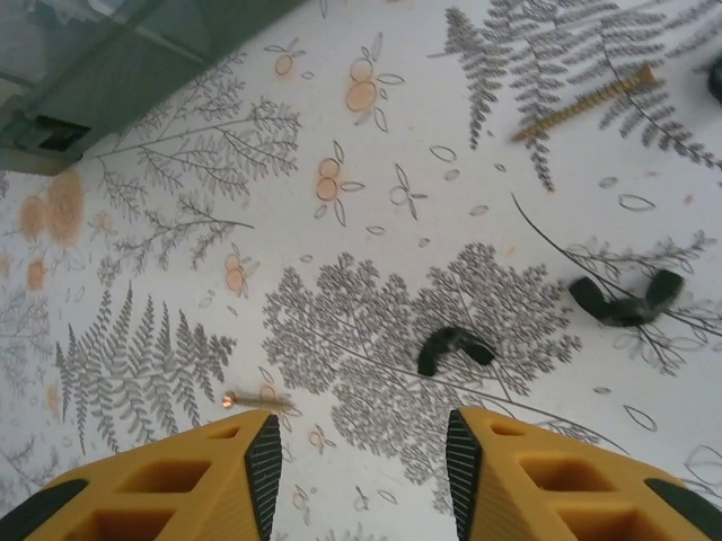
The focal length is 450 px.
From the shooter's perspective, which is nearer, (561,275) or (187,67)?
(561,275)

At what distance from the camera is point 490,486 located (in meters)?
0.067

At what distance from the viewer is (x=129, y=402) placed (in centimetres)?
23.9

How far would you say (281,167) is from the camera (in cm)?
18.6

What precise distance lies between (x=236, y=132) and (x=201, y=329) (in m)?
0.093

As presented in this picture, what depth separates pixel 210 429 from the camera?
0.080 m

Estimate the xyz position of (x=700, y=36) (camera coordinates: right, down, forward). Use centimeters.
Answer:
(8.8, -6.1, 11.5)

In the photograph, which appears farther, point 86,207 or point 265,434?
point 86,207

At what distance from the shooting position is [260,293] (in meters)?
0.192

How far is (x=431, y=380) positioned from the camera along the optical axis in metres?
0.152

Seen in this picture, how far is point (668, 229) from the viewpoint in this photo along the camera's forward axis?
11.9cm

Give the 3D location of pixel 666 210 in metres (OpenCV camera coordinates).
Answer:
(0.082, -0.016, 0.119)

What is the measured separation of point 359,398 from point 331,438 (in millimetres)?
22

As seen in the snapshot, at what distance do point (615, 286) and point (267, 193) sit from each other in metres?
0.135

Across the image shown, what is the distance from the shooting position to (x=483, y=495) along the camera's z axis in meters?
0.070

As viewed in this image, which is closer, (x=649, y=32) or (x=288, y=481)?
(x=649, y=32)

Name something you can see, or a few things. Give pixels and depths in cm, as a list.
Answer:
- grey box (114, 58): 18.1 cm
- black wing nut (455, 348): 14.7 cm

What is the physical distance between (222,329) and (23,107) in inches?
5.39
